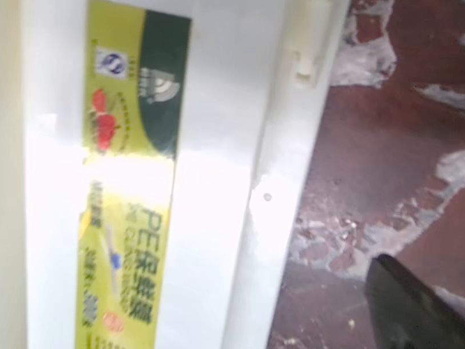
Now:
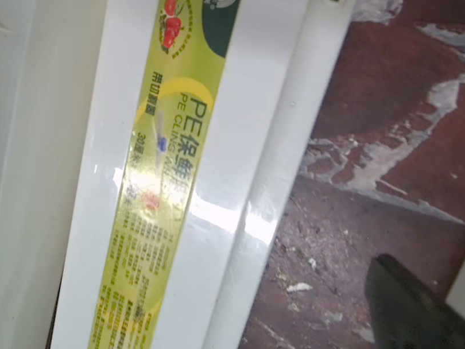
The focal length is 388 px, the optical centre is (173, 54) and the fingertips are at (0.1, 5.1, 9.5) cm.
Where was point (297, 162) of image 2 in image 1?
[282, 256]
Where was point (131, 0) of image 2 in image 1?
[48, 99]
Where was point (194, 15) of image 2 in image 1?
[130, 110]
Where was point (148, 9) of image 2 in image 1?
[72, 108]
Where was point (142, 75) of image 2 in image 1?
[79, 185]
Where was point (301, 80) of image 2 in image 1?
[275, 169]
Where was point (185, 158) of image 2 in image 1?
[145, 276]
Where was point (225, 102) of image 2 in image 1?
[182, 211]
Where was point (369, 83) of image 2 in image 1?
[363, 156]
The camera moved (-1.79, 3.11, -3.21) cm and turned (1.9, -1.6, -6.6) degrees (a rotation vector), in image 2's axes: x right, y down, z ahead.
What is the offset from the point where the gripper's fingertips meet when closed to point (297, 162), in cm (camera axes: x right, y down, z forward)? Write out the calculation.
Match in image 1: (282, 256)
Lens distortion: small
Without the rotation = (282, 256) rotated by (-1.9, 1.6, 6.6) degrees = (271, 286)
Disparity in y = 286 − 162 = 124 px
Pixels from centre = 286 − 54 = 232 px
Depth = (focal length × move down − pixels from centre × move ahead) ÷ disparity = (388 × 3.11 − 232 × (-3.21)) ÷ 124 = (1206.68 − (-744.72)) ÷ 124 = 1951.4 ÷ 124 = 15.7 cm
Right of the camera ≈ 5.0 cm
Down from the camera ≈ 4.1 cm
Offset = (right, down, depth) − fingertips = (5.0, 4.1, 15.7) − (0.1, 5.1, 9.5) = (4.9, -1.0, 6.2) cm
Between the fingers? no
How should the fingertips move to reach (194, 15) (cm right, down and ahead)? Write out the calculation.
Match in image 1: (130, 110)
Lens distortion: small
Without the rotation = (130, 110) rotated by (-1.9, 1.6, 6.6) degrees = (134, 118)
Disparity in y = 118 − 15 = 103 px
Pixels from centre = 118 − 54 = 64 px
Depth = (focal length × move down − pixels from centre × move ahead) ÷ disparity = (388 × 3.11 − 64 × (-3.21)) ÷ 103 = (1206.68 − (-205.44)) ÷ 103 = 1412.12 ÷ 103 = 13.7 cm
Right of the camera = (x − centre x) × depth ÷ focal length = (194 − 173) × 13.7 ÷ 388 = 0.7 cm
Down from the camera = (y − centre y) × depth ÷ focal length = (15 − 54) × 13.7 ÷ 388 = -1.4 cm
Offset = (right, down, depth) − fingertips = (0.7, -1.4, 13.7) − (0.1, 5.1, 9.5) = (0.6, -6.5, 4.2) cm
Between the fingers? no
